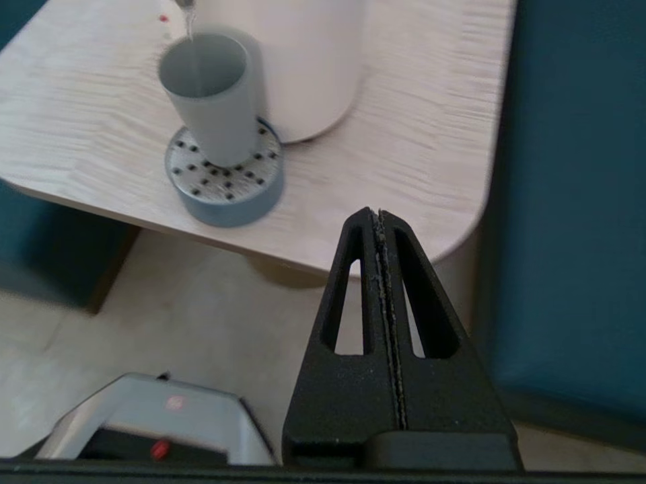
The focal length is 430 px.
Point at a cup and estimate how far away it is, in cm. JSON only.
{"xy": [206, 66], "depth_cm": 38.2}
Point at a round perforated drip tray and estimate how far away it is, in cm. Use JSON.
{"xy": [229, 195], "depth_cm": 42.1}
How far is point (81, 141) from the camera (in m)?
0.505
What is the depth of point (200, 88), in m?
0.395
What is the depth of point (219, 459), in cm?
78.8
